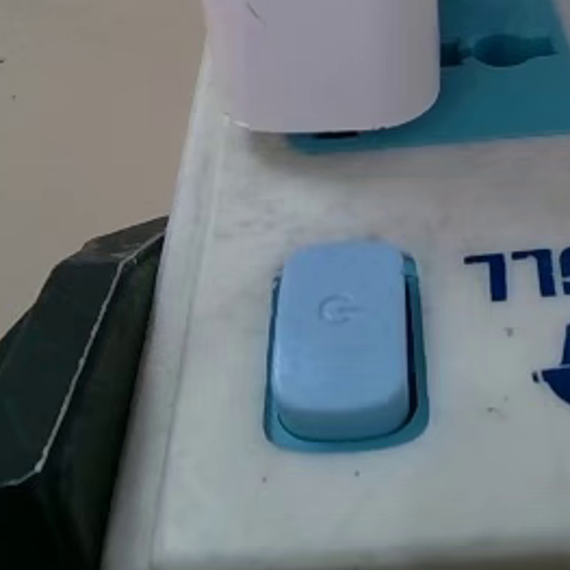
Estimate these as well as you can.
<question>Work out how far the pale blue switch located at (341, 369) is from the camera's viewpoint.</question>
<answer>It's 6.8cm away.</answer>
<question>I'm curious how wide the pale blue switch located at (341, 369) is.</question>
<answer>Best guess: 1.1cm.</answer>
